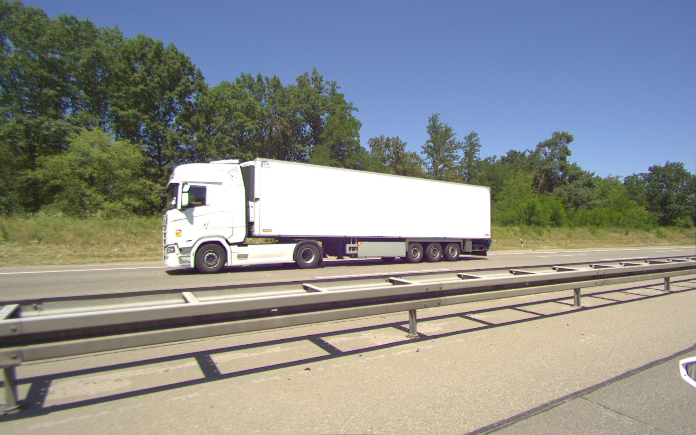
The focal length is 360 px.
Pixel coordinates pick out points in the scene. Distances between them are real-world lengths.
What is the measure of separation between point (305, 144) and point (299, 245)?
27.1 metres

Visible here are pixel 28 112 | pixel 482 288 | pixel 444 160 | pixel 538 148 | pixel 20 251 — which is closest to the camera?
pixel 482 288

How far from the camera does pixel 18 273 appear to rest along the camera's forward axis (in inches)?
464

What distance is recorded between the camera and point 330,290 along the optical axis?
3.78 metres

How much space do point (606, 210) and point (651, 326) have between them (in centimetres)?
6633

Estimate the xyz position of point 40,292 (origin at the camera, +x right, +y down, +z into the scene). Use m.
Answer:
(-7.20, 1.61, 8.29)

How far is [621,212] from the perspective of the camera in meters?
62.0

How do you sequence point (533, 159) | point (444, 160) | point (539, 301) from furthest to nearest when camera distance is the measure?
point (533, 159), point (444, 160), point (539, 301)

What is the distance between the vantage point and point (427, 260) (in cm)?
1713

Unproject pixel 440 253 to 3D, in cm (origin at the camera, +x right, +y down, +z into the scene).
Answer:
(474, 167, 1874)

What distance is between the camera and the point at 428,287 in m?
4.43

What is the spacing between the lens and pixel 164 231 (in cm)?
2204

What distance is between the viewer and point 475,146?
55.3 meters

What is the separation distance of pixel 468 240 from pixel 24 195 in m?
35.3

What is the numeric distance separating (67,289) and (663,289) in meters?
14.3

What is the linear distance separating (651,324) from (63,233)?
24.5 metres

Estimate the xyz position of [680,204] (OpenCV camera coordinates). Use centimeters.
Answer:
(7384, -327, 7987)

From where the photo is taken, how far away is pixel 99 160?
2715 cm

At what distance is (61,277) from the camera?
10948 mm

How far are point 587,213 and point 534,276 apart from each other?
59992mm

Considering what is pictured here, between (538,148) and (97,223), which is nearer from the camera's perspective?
(97,223)

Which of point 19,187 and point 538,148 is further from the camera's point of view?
point 538,148

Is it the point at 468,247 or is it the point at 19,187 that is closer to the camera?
the point at 468,247
